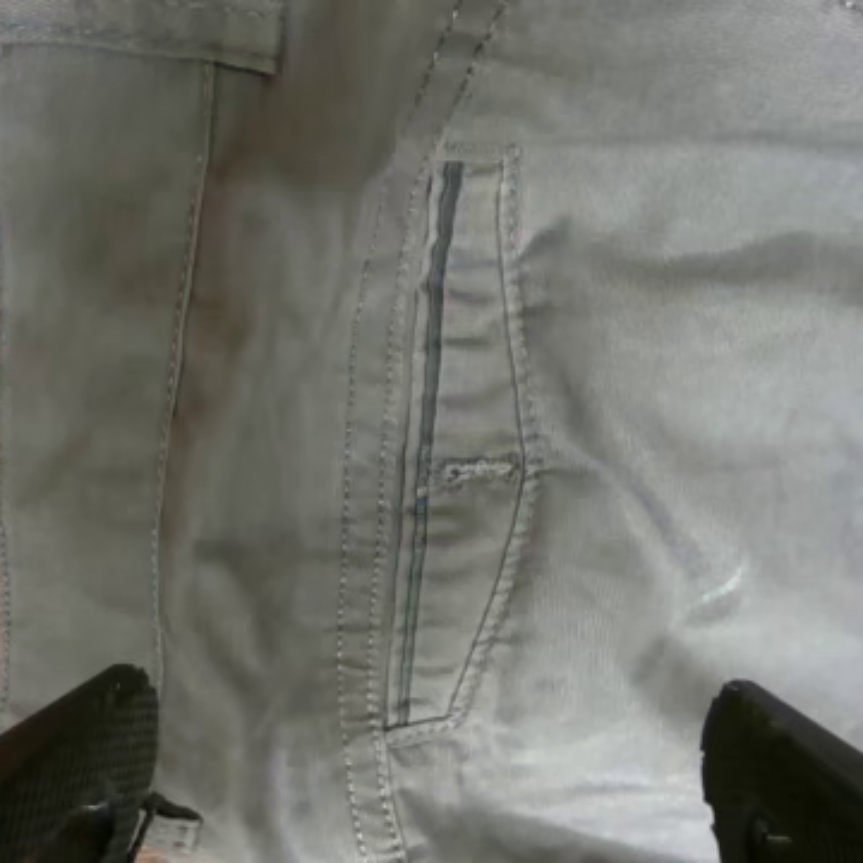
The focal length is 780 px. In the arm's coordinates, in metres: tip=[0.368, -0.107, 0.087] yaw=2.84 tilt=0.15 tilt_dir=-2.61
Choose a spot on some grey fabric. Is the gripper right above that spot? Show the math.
Grey fabric: at (655, 384)
Where the gripper would land: (395, 458)
Error right in the image ≈ 0.058 m
Error up in the image ≈ 0.016 m
Image right, in the arm's axes = (cos(yaw), sin(yaw)) = (cos(2.84), sin(2.84)) = (-0.955, 0.297)
Image up, in the arm's axes = (-sin(yaw), cos(yaw)) = (-0.297, -0.955)
Move = error right × image right + error up × image up = 0.058 × (-0.955, 0.297) + 0.016 × (-0.297, -0.955) = (-0.060, 0.002) m
New position = tip + move = (0.368, -0.107) + (-0.060, 0.002) = (0.308, -0.105) m
Length of the move = √((-0.060)² + 0.002²) = 0.060 m
Lined up (within 0.02 m)? 0.060 ≥ 0.02, so no
